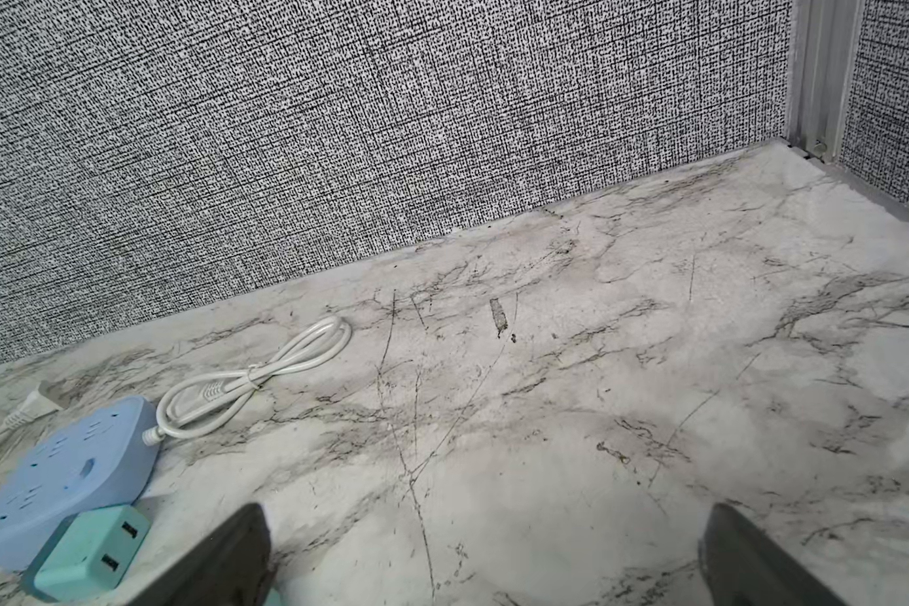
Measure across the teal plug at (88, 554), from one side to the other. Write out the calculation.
Physical size ≈ 5.1 cm
Opposite edges: (55, 530), (121, 578)
Size in the image = √((121 - 55)² + (578 - 530)²) = 82 px
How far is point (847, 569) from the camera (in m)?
0.171
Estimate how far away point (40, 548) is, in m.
0.285
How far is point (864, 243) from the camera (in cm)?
29.5
